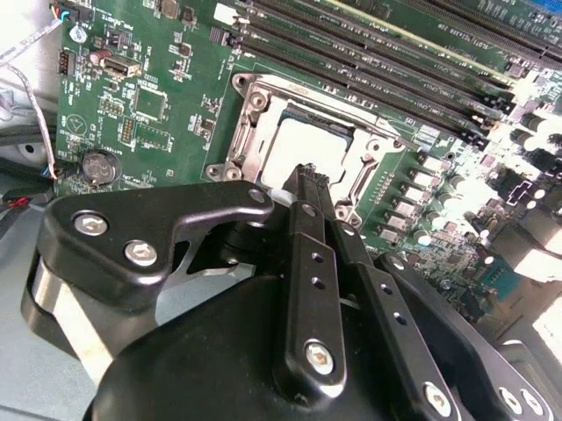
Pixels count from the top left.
Depth to the surface at 533,325, please. In cm, please. Number only.
Answer:
20.7
please estimate depth for the surface at 75,136
In cm, please. Number only.
Answer:
20.8
Tell me the distance from the viewpoint to the surface at 512,353. In cm, please. Number only.
Answer:
20.2
Estimate how far from the lens the surface at 37,187 is. In cm, please. Number only.
Answer:
22.4
I'd like the distance from the camera to the surface at 72,197. In cm, please. Number only.
Answer:
7.5
What distance separates the surface at 138,181 from the camera? In cm, please. Number only.
Answer:
21.9
Is the surface at 39,68 out past 10 centimeters from the camera?
Answer:
yes
The surface at 72,197 and the surface at 533,325: distance? In cm, please. Number only.
Answer:
24.9
